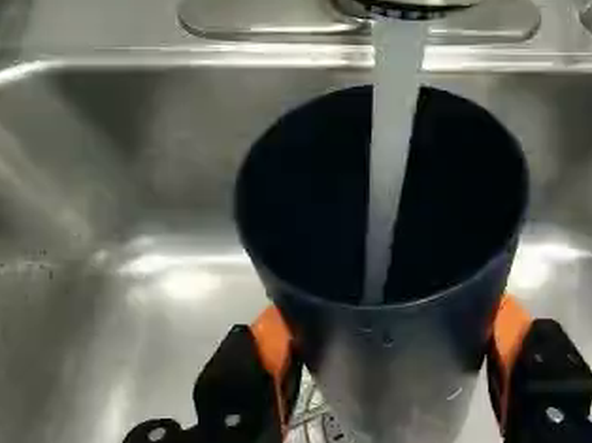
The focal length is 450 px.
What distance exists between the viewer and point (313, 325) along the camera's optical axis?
0.111 meters

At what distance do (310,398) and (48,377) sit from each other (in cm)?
20.5

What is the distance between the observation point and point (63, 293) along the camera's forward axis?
16.44 inches

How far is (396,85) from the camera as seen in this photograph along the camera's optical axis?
0.348 feet

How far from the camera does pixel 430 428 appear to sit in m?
0.168

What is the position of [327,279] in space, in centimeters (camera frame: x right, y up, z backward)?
(1.3, -2.3, -17.8)

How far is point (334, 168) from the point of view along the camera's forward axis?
164mm

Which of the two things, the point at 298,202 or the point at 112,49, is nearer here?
the point at 298,202

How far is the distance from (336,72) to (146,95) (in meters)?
0.133

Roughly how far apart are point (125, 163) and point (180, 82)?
92 millimetres

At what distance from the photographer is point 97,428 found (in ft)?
1.329

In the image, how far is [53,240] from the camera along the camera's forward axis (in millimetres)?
394

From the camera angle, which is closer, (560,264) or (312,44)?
(312,44)

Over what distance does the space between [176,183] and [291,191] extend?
270 mm

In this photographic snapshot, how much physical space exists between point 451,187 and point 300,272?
0.063 meters

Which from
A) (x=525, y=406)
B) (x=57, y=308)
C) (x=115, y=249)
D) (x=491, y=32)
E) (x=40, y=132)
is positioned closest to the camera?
(x=525, y=406)

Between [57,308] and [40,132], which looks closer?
[40,132]

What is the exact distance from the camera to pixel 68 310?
42.2 cm

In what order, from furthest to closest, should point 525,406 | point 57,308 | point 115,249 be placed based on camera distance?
point 115,249, point 57,308, point 525,406

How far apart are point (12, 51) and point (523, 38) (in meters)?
0.349

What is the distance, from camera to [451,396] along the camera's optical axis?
0.477 feet

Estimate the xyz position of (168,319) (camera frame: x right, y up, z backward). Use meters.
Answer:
(-0.113, -0.090, -0.445)

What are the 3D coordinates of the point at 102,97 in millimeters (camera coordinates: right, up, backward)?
(-129, 86, -343)
